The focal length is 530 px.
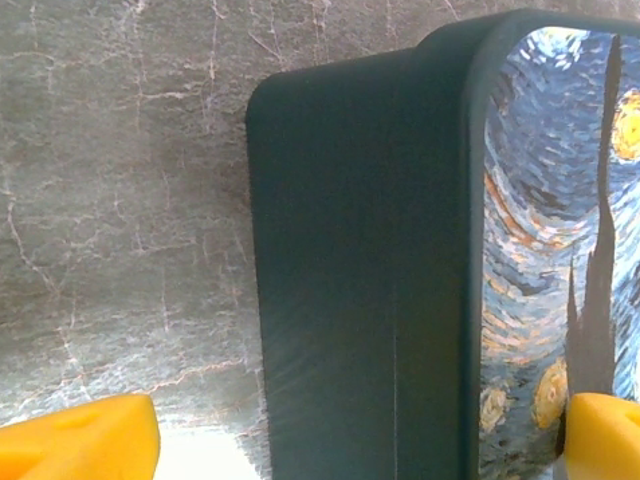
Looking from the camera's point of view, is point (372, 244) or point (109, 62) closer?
point (372, 244)

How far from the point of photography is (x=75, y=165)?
0.111m

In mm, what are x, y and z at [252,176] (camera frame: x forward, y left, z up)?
(127, 16, 15)

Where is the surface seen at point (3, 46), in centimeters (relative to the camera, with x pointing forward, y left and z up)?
(10.1, 5.9, 3.6)

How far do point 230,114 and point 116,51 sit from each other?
0.028 meters

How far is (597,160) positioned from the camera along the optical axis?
81mm

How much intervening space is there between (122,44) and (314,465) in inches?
3.98

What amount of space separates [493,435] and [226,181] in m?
0.082

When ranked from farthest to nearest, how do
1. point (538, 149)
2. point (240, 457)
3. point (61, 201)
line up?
point (240, 457)
point (61, 201)
point (538, 149)

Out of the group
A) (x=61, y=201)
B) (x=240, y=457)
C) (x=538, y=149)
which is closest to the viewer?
(x=538, y=149)

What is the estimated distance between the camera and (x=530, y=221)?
0.245 ft

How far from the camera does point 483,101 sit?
6.6 cm

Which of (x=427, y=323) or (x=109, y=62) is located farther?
(x=109, y=62)

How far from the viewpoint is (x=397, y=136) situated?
7.7cm

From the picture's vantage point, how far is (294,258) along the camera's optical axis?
4.48 inches

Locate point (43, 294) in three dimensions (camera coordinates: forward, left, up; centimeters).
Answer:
(11.2, 5.7, -1.1)

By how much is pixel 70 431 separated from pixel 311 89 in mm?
70

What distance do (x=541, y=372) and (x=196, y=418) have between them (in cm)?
8.8

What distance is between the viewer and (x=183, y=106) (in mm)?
120

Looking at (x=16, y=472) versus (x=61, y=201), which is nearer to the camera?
(x=16, y=472)

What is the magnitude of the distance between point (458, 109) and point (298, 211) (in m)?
0.049

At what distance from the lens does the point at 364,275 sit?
0.091 metres

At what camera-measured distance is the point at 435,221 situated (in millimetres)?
72
